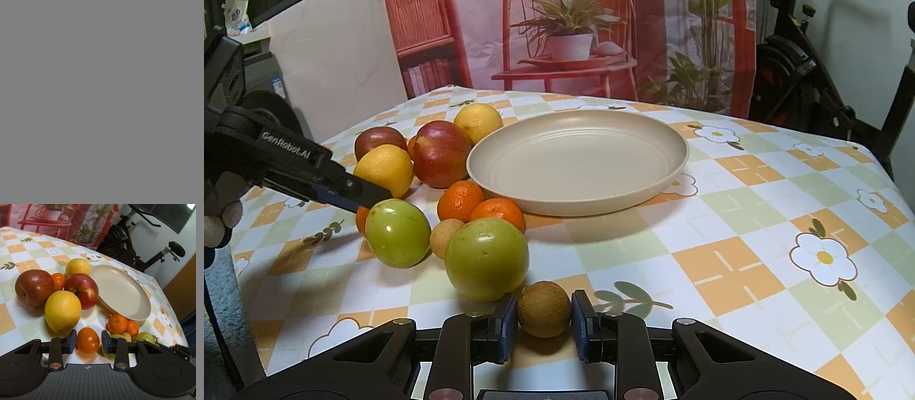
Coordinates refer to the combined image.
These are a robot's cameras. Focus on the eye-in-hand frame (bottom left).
[INFO] viewer distance to the spot at pixel column 135, row 217: 45.8in.
[INFO] extra depth of the spot at pixel column 166, row 304 over the spot at pixel column 51, row 264: 7.7in.
[INFO] depth reading for the small orange mandarin @ column 88, row 343: 6.0in.
[INFO] farthest of the spot at pixel column 47, row 245 and the spot at pixel column 151, row 286: The spot at pixel column 151, row 286.
